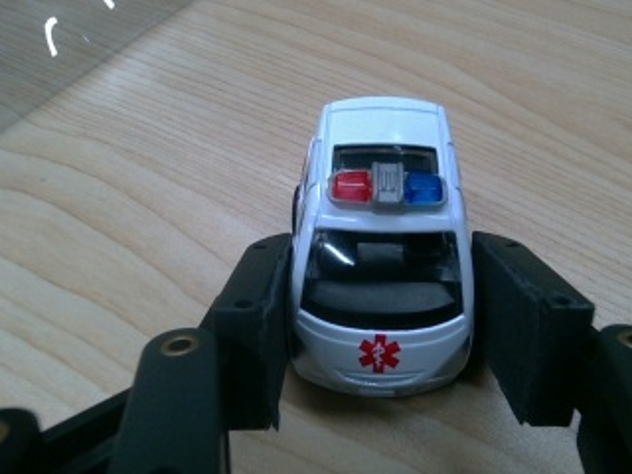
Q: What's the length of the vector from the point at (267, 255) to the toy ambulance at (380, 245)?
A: roughly 2.3 cm
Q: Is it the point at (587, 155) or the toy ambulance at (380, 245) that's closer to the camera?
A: the toy ambulance at (380, 245)
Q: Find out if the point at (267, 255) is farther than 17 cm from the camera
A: no
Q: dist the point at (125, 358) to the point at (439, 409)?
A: roughly 7.6 cm
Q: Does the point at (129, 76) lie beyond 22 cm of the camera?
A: no
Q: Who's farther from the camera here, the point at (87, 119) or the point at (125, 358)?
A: the point at (87, 119)
